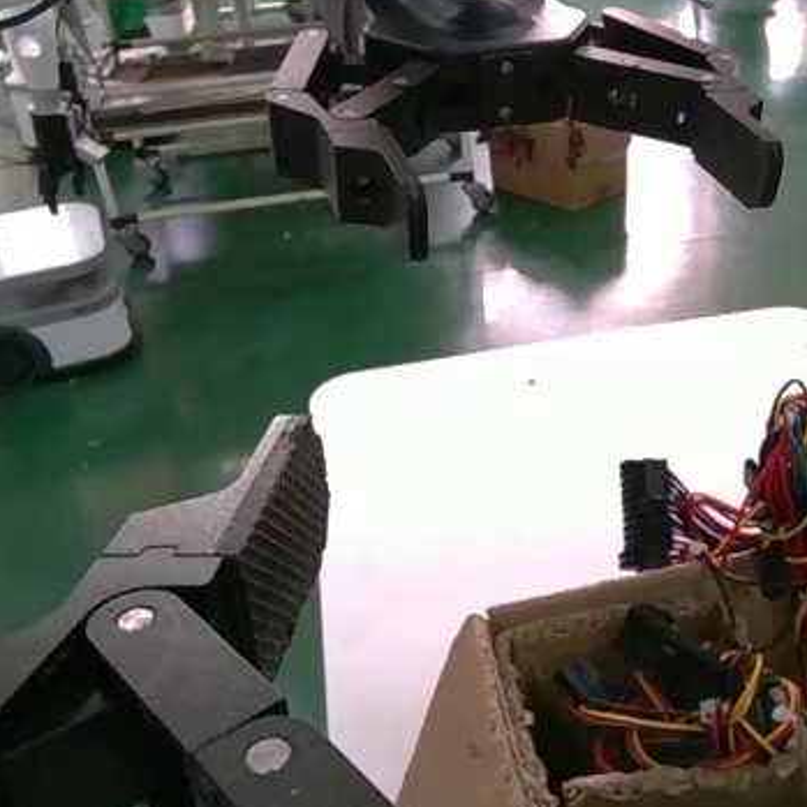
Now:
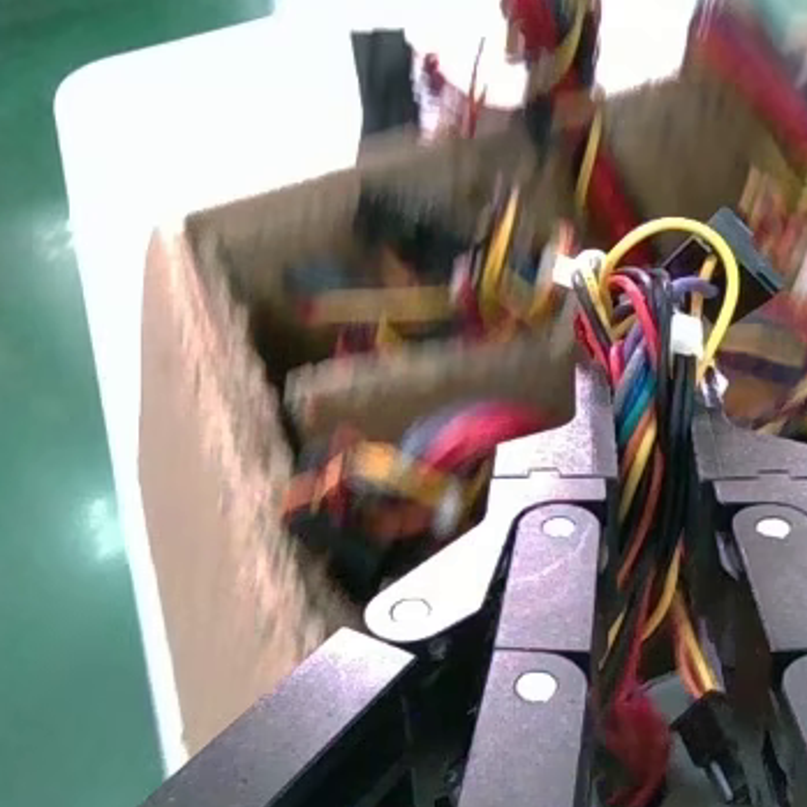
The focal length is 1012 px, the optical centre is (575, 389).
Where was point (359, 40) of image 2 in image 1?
[629, 466]
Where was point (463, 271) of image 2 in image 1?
[712, 701]
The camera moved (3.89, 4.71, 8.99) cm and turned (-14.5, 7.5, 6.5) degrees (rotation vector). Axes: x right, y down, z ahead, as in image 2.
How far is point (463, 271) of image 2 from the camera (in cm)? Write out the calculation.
Match in image 1: (712, 701)
Lens distortion: small
With the camera's turn undone = (712, 701) rotated by (14.5, -7.5, -6.5) degrees = (594, 425)
Parallax in y = 425 − 271 = 154 px
Pixels from centre = 425 − 389 = 36 px
Depth = (focal length × move down − pixels from centre × move ahead) ÷ parallax = (1012 × 4.71 − 36 × 8.99) ÷ 154 = (4766.52 − 323.64) ÷ 154 = 4442.88 ÷ 154 = 28.8 cm
